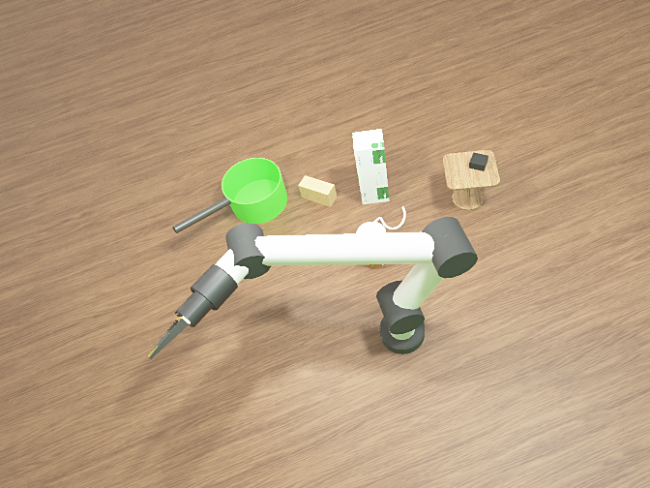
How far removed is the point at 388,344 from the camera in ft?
4.073

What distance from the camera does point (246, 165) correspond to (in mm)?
1573

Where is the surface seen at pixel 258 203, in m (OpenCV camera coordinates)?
(-0.181, -0.110, 1.470)

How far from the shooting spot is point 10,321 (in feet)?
4.882

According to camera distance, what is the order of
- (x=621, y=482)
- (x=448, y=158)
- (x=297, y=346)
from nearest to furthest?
(x=621, y=482)
(x=297, y=346)
(x=448, y=158)

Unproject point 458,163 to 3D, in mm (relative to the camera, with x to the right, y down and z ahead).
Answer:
(351, -212, 1393)

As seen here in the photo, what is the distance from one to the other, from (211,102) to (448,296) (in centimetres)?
109.0

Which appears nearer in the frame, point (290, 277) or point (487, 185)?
point (487, 185)

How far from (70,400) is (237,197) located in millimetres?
691

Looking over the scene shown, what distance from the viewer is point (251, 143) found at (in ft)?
5.676

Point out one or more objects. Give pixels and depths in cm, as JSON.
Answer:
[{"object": "pot", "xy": [248, 189], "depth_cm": 161.8}, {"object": "box", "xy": [317, 191], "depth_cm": 150.2}, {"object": "block", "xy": [478, 162], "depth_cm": 135.4}]

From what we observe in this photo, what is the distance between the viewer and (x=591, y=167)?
146.8 centimetres

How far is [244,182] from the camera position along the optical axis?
63.66 inches

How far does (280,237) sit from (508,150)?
810mm

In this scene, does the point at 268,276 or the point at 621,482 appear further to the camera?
the point at 268,276

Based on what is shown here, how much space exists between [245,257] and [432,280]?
1.240 ft

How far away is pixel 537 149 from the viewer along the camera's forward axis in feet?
5.035

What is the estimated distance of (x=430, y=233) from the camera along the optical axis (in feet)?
3.332
